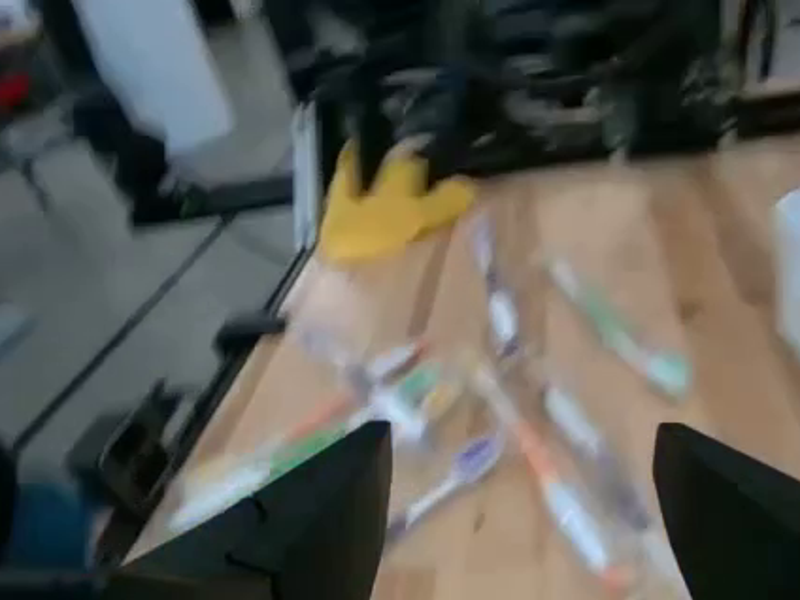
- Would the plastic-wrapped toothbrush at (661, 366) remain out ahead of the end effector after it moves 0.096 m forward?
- yes
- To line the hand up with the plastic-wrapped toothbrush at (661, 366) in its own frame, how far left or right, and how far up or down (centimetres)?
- 10 cm right; 8 cm down
